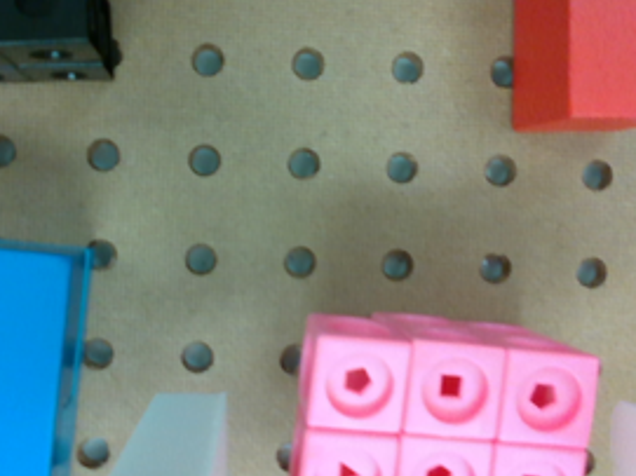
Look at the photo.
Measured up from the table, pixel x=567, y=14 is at 2.7 centimetres.
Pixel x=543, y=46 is 1.7 centimetres above the table.
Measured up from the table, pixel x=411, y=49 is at 0.0 centimetres.
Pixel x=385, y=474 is 4.0 centimetres above the table.
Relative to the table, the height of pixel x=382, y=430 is 4.0 centimetres.
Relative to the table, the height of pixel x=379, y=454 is 4.0 centimetres.
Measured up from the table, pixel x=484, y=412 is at 4.0 centimetres.
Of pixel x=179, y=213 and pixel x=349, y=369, pixel x=349, y=369 is higher.
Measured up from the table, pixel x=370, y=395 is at 3.8 centimetres.
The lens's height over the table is 18.4 centimetres.
